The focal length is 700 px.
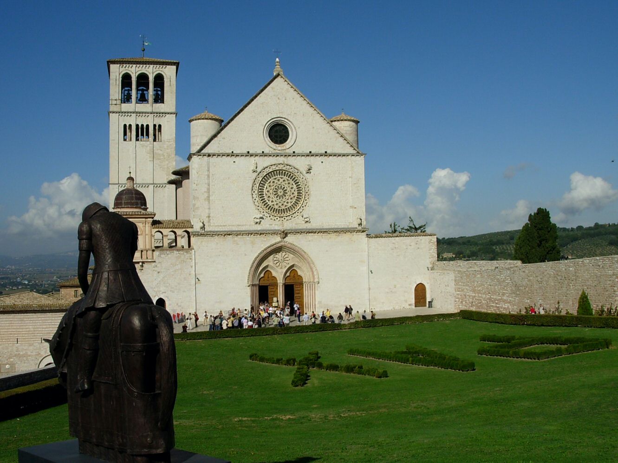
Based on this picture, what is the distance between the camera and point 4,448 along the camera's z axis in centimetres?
1345

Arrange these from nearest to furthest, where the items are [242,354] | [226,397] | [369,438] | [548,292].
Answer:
[369,438], [226,397], [242,354], [548,292]

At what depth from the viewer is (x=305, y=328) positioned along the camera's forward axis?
1348 inches

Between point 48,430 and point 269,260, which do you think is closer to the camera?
point 48,430

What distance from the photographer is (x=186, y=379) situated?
22844 millimetres

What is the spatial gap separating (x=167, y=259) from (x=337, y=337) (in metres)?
12.2

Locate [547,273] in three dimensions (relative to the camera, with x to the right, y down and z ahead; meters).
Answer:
(11.51, 2.01, 33.62)

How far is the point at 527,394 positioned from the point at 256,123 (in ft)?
91.6

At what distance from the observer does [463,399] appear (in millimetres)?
16719

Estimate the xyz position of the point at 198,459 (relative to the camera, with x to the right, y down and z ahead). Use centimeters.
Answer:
(-140, 288, 880)

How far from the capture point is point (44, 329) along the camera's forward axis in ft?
105

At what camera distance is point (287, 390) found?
801 inches

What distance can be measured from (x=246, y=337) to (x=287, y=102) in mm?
15440

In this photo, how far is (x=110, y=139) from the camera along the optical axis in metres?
52.4

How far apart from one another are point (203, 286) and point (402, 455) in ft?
95.5

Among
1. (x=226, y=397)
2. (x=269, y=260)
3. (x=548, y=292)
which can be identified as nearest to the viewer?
(x=226, y=397)

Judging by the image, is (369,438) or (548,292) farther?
(548,292)

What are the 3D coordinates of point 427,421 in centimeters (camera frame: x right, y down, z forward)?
(249, 398, 1462)

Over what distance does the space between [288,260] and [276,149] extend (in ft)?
21.9

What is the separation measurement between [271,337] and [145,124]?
26886 millimetres

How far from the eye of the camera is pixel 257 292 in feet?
134

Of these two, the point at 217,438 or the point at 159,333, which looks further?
the point at 217,438

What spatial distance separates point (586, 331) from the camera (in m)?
27.2
